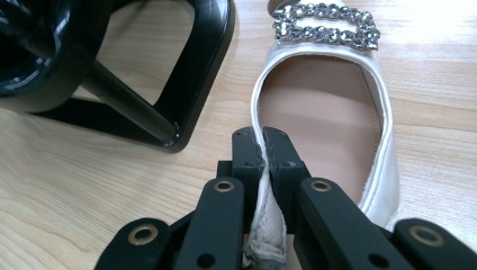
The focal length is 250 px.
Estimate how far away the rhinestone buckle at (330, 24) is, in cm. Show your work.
Actual size ≈ 5.0 cm
Edges: (277, 19), (377, 29)
Apparent size = sqrt((377 - 277)^2 + (29 - 19)^2) = 100 px
Depth = focal length * actual size / apparent size = 250 * 5.0 / 100 = 12.5 cm
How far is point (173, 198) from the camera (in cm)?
17.9
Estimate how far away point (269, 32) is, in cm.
21.7
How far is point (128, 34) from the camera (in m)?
0.29
